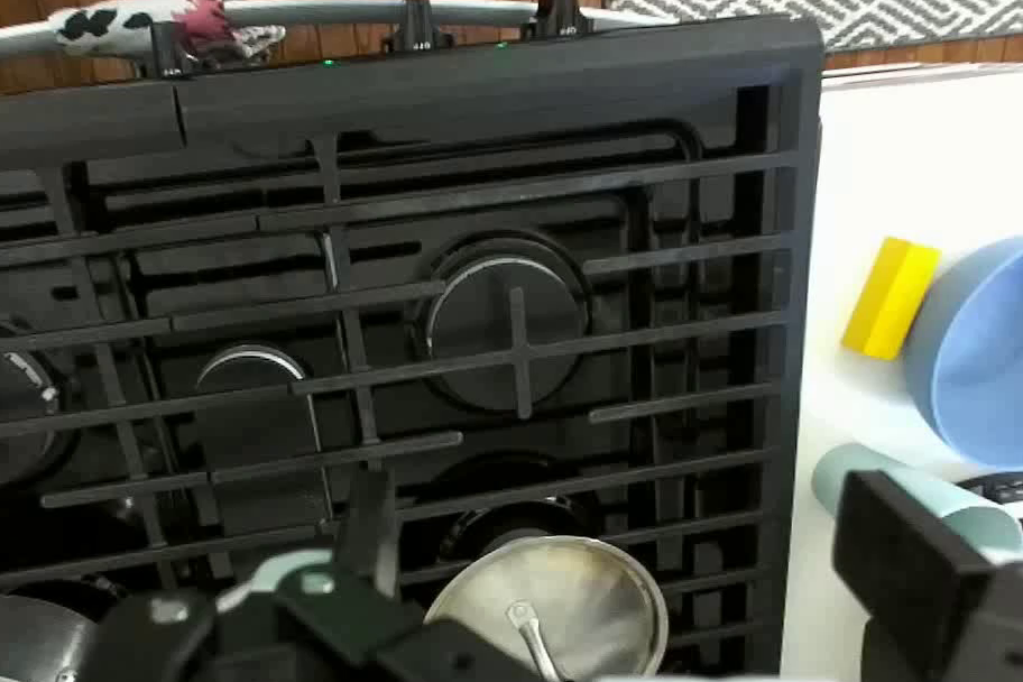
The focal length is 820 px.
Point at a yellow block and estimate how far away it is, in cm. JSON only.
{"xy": [899, 280], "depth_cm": 58.5}
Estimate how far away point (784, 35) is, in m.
0.477
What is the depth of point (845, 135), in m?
0.562
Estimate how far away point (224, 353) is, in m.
0.526
